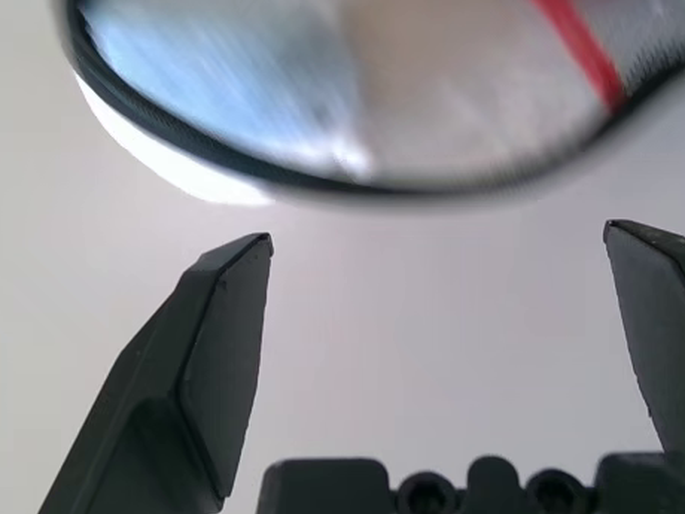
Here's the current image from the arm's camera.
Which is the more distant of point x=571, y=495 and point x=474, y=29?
Point x=474, y=29 is farther.

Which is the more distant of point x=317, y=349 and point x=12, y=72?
Point x=12, y=72 is farther.

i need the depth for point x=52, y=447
Maybe 18.8 cm.

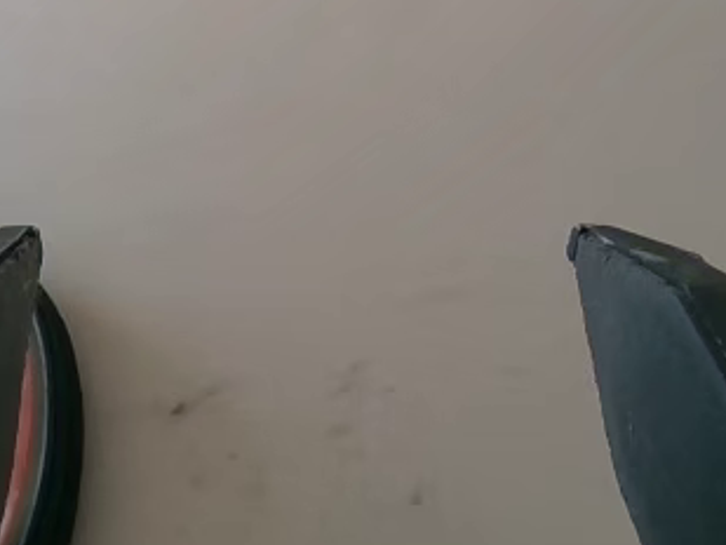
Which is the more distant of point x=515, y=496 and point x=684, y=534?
Point x=515, y=496 is farther.

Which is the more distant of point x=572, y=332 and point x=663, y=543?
Point x=572, y=332 is farther.

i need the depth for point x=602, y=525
Maybe 21.8 cm.

